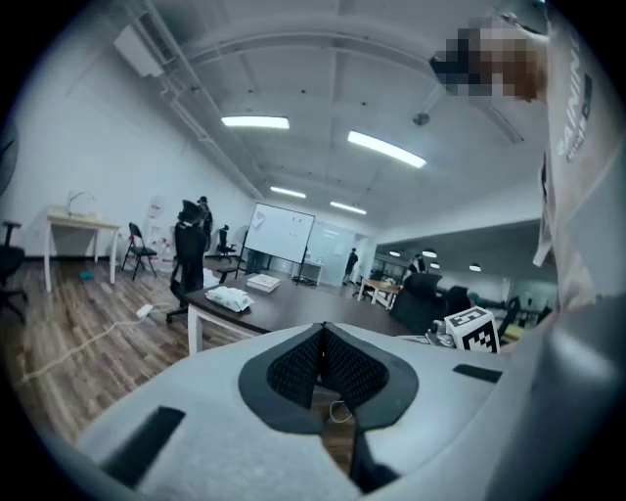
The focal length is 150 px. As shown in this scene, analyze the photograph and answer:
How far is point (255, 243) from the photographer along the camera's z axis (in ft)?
8.760

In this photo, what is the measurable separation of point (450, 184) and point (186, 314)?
16.038ft

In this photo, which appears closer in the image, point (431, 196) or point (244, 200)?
point (431, 196)

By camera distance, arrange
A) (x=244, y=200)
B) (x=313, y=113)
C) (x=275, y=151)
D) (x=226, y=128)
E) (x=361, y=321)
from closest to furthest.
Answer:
1. (x=361, y=321)
2. (x=313, y=113)
3. (x=226, y=128)
4. (x=275, y=151)
5. (x=244, y=200)

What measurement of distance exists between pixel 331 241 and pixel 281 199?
2.674m

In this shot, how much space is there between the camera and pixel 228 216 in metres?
4.667

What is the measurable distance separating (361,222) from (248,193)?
4.718 meters

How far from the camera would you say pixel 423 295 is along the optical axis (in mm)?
826

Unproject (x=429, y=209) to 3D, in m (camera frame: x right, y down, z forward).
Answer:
(2.697, -0.996, 3.023)

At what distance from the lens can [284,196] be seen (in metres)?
5.787

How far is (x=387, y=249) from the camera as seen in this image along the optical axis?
5.178m

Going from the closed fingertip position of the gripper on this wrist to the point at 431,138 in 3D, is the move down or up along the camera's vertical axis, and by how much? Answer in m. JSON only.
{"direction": "up", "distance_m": 2.115}

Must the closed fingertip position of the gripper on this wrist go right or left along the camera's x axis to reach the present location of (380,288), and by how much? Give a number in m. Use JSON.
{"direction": "right", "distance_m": 1.258}

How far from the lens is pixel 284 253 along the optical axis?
262.5cm

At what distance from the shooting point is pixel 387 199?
192.57 inches

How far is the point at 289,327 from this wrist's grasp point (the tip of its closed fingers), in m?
0.551

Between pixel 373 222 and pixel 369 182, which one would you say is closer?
pixel 369 182

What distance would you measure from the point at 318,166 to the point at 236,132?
8.610 feet

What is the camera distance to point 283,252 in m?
2.628

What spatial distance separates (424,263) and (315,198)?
4467mm

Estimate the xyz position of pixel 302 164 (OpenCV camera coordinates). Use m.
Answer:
(-0.498, -2.788, 4.381)

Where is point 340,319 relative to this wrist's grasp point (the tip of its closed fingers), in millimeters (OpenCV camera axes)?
(122, 340, 690)

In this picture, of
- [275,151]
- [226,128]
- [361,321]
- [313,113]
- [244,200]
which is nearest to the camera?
[361,321]

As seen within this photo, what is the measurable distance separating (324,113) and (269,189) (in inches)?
164.44

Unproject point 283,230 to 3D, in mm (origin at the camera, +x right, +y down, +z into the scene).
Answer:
(-636, -375, 2637)

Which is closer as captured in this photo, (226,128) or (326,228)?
(226,128)

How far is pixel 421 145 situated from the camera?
2.197 metres
